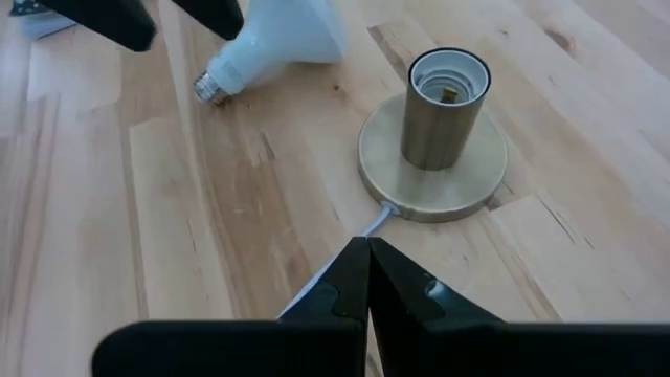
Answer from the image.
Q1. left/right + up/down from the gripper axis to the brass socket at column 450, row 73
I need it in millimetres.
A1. right 51 mm, then up 50 mm

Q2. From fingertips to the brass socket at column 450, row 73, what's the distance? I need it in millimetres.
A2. 119 mm

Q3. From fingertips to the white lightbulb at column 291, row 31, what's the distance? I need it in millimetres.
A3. 187 mm

